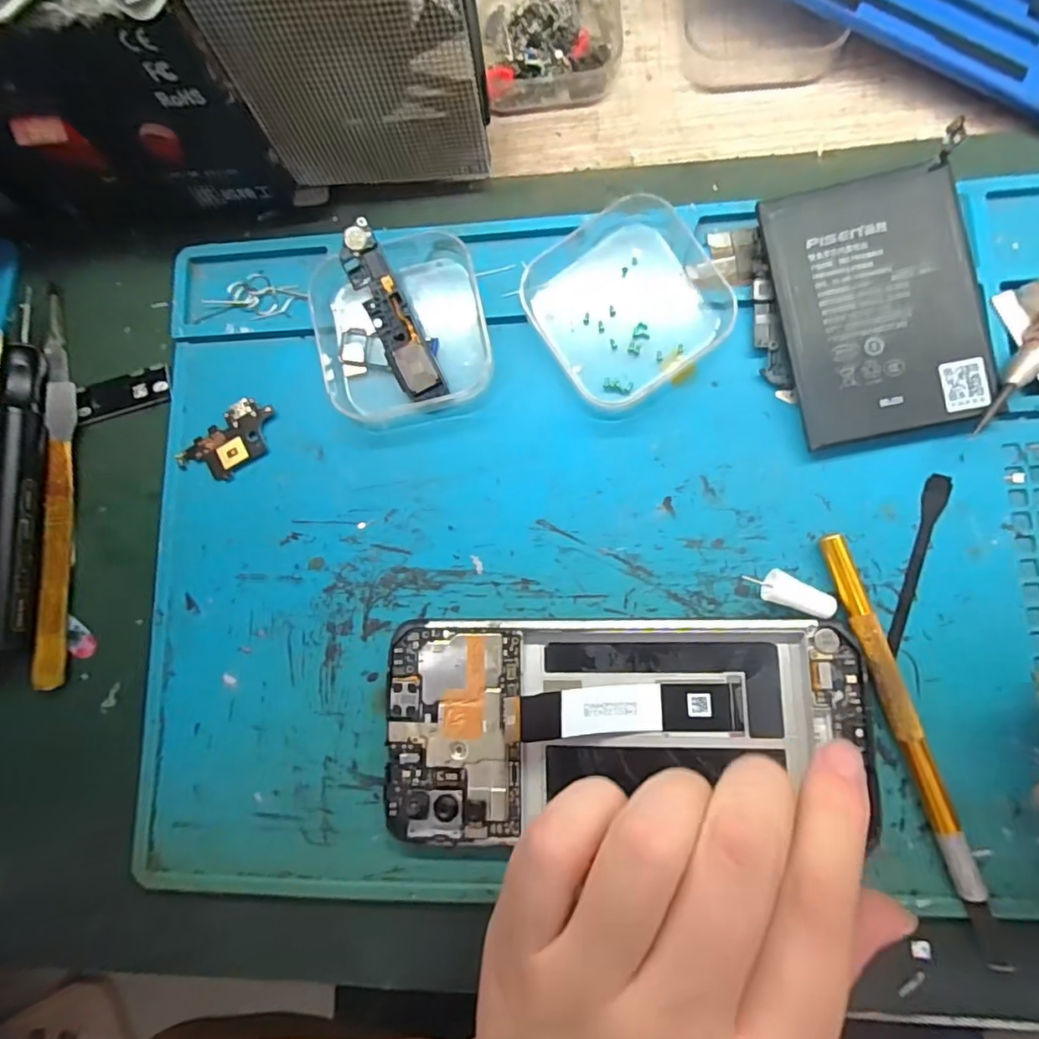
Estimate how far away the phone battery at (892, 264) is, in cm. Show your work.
Opposite edges: (863, 177), (915, 430)
Actual size across the view ≈ 8.8 cm
Apparent size = sqrt((915 - 863)^2 + (430 - 177)^2) = 258 px
Focal length ≈ 560 px
Depth = focal length * actual size / apparent size = 560 * 8.8 / 258 = 19.1 cm
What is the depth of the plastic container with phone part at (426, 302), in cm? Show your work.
Opposite edges: (362, 218), (362, 423)
Actual size across the view ≈ 7.5 cm
Apparent size = 423 - 218 = 205 px
Depth = focal length * actual size / apparent size = 560 * 7.5 / 205 = 20.5 cm
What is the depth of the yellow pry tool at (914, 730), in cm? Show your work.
Opposite edges: (828, 534), (1002, 972)
Actual size across the view ≈ 15.1 cm
Apparent size = sqrt((1002 - 828)^2 + (972 - 534)^2) = 471 px
Depth = focal length * actual size / apparent size = 560 * 15.1 / 471 = 18.0 cm
